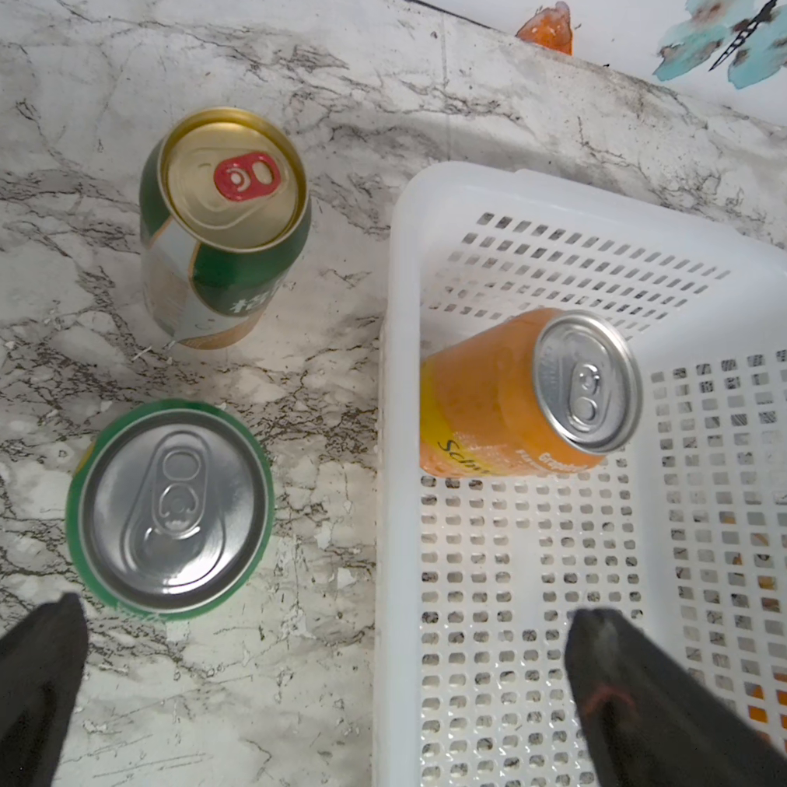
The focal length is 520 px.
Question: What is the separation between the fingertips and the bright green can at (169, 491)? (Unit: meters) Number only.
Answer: 0.075

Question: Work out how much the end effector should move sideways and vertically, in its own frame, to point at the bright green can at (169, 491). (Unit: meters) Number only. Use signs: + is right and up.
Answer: (-0.046, -0.021)

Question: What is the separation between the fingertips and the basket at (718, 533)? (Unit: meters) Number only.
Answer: 0.313

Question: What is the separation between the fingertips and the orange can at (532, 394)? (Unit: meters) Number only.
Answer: 0.129

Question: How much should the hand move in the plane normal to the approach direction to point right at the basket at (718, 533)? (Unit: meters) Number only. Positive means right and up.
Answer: (0.228, -0.145)

